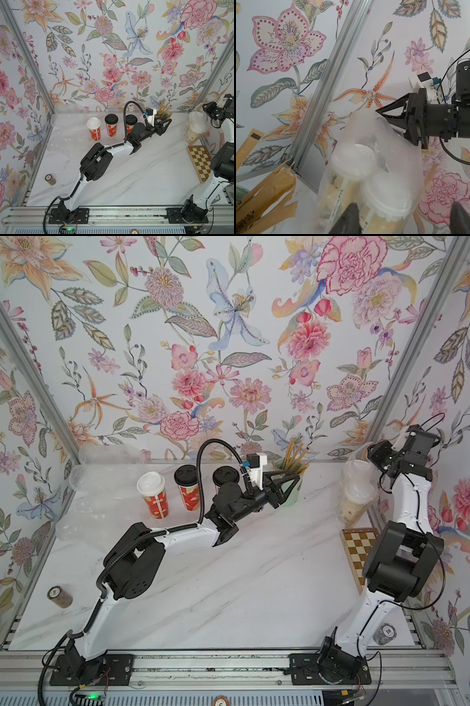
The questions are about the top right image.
What distance separates the spot at x=343, y=65 from the camera?
[A] 582mm
[B] 137mm
[C] 1202mm
[D] 282mm
A
Has the spot at x=405, y=220 got more than 100mm of space between it and the camera?
[A] Yes
[B] No
A
From where the camera stands, is the spot at x=266, y=196 or the spot at x=392, y=203 closer?
[A] the spot at x=392, y=203
[B] the spot at x=266, y=196
B
Do you think the spot at x=463, y=175 or the spot at x=274, y=103 is closer to the camera?
[A] the spot at x=463, y=175
[B] the spot at x=274, y=103
A
please estimate depth for the spot at x=320, y=47
[A] 970mm
[B] 534mm
B
Based on this photo, what's the distance between the spot at x=274, y=103 and the spot at x=266, y=196?
[A] 328mm
[B] 693mm
[C] 1008mm
[D] 477mm
A
